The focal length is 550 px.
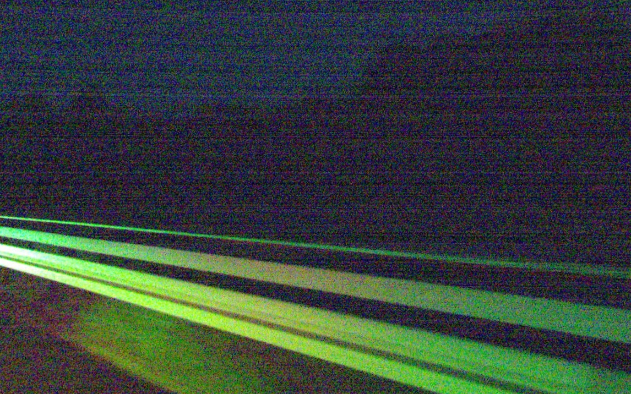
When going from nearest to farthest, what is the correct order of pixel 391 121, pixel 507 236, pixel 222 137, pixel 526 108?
pixel 507 236
pixel 526 108
pixel 391 121
pixel 222 137

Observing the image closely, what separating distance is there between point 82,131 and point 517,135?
52964 mm

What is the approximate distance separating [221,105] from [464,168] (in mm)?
28281

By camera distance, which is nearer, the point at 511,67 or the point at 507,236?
the point at 507,236

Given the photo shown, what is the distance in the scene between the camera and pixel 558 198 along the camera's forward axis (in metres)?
26.0

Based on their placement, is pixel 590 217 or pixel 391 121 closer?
pixel 590 217

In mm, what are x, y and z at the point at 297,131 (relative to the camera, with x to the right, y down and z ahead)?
(-1327, -4808, 41280)

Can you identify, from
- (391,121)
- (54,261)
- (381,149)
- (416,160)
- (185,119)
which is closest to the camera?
(54,261)

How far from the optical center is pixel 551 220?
21.7 meters

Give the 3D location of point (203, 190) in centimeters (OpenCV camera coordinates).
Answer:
(-951, -53, 4771)

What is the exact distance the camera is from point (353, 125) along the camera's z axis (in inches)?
1449

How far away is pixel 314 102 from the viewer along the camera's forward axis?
42448 millimetres

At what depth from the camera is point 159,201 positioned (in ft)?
167

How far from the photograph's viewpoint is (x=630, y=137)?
24706 millimetres

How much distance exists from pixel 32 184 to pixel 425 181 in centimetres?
6197

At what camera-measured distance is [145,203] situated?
51.5 m

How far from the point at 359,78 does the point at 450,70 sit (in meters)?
13.1

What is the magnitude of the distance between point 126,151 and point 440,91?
128 ft

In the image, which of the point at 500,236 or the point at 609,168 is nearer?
the point at 500,236

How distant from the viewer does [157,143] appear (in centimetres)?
5377

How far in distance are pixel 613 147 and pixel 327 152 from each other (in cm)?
1914

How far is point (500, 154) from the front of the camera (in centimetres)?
2884

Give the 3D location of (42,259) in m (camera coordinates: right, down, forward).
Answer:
(-6.06, 1.35, 12.79)
